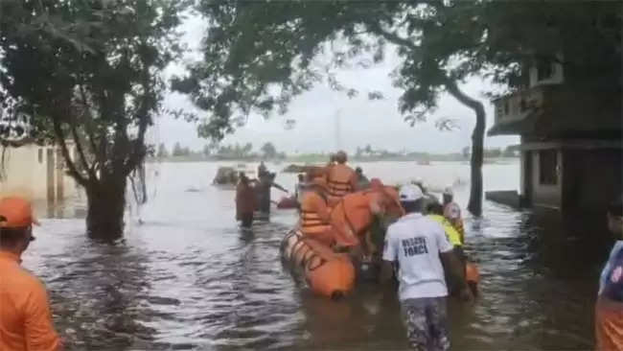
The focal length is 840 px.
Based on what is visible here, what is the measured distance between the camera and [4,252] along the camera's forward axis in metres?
3.59

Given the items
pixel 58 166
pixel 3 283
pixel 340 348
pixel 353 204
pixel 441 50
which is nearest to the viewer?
pixel 3 283

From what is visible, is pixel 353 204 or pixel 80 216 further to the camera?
pixel 80 216

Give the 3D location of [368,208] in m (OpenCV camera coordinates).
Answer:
(0.72, 0.42, 10.56)

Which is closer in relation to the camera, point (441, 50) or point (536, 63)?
point (441, 50)

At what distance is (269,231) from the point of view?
834 inches

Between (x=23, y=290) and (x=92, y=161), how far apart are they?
18.7 m

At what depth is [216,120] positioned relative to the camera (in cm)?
2216

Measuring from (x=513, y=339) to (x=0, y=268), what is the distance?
6014 millimetres

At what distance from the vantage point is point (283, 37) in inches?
543

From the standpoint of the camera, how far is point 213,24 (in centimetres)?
1560

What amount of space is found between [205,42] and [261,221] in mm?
8332

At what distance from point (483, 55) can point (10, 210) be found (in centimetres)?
1043

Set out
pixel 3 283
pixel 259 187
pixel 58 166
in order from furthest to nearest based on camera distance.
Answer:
pixel 58 166 → pixel 259 187 → pixel 3 283

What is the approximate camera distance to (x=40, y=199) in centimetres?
3756

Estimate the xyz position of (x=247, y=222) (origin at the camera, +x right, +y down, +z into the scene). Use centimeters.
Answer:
(-171, 125, 2248)

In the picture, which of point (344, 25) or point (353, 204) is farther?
point (344, 25)

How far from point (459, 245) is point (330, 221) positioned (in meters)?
2.90

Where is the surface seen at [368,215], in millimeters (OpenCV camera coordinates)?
(723, 504, 10602)

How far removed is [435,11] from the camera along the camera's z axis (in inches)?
496

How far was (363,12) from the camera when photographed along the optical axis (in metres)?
14.3

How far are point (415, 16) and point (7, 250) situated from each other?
1071 cm

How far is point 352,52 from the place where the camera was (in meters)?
22.0
